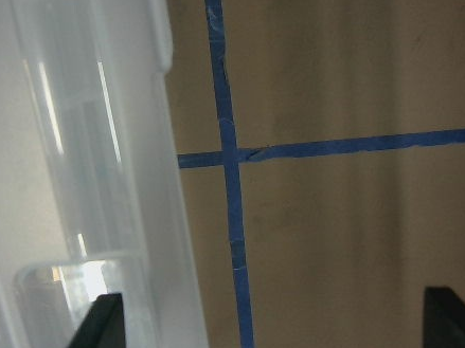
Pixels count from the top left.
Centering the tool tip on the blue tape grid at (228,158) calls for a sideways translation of 0.6 in to the left.
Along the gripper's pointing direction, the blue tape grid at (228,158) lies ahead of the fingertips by 6.6 in.
